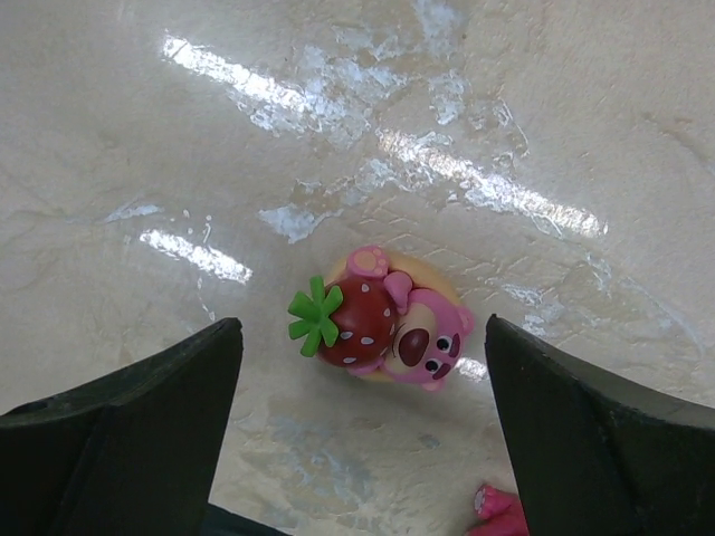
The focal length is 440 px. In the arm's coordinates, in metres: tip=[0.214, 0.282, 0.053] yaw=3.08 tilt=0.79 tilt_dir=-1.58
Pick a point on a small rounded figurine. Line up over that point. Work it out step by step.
Small rounded figurine: at (385, 318)
Going straight down, the gripper lands at: (362, 327)
Offset right in the image ~ 0.008 m
Offset up in the image ~ 0.002 m
Image right, in the arm's axes = (cos(yaw), sin(yaw)) = (cos(3.08), sin(3.08)) = (-0.998, 0.062)
Image up, in the arm's axes = (-sin(yaw), cos(yaw)) = (-0.062, -0.998)
Move = offset right * image right + offset up * image up = 0.008 * (-0.998, 0.062) + 0.002 * (-0.062, -0.998) = (-0.008, -0.002) m
New position = tip + move = (0.214, 0.282) + (-0.008, -0.002) = (0.206, 0.280) m
Distance to move = sqrt((-0.008)**2 + (-0.002)**2) = 0.008 m
Lined up already (within 0.02 m)? 0.008 < 0.02, so yes
